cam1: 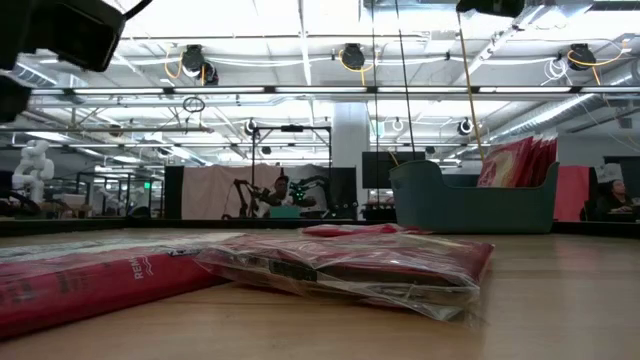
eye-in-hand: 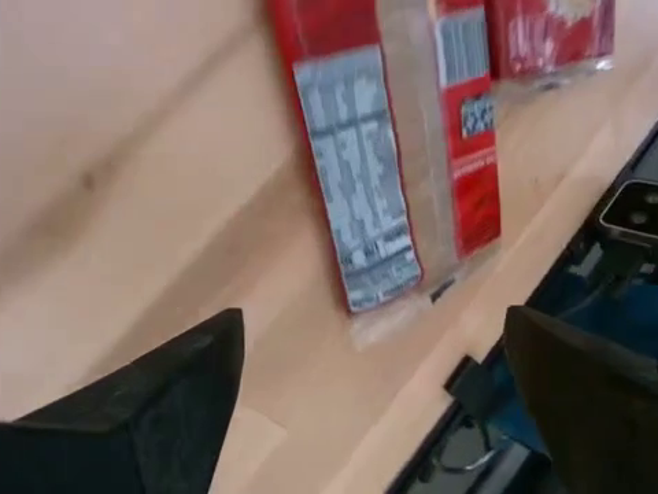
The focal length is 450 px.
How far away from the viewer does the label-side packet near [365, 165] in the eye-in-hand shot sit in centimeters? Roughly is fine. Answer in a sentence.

The camera sees the label-side packet near [365, 165] in the eye-in-hand shot at a depth of 18 centimetres.

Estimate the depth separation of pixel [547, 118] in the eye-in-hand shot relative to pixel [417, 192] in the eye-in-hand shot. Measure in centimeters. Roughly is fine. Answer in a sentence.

The depth of pixel [547, 118] in the eye-in-hand shot minus the depth of pixel [417, 192] in the eye-in-hand shot comes out to 6 centimetres.

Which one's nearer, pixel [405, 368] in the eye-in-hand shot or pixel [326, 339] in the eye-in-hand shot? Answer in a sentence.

Between pixel [405, 368] in the eye-in-hand shot and pixel [326, 339] in the eye-in-hand shot, the one more in the foreground is pixel [326, 339] in the eye-in-hand shot.

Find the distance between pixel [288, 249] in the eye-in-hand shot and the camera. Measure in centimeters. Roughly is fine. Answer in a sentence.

Looking through the camera, pixel [288, 249] in the eye-in-hand shot is about 19 centimetres away.

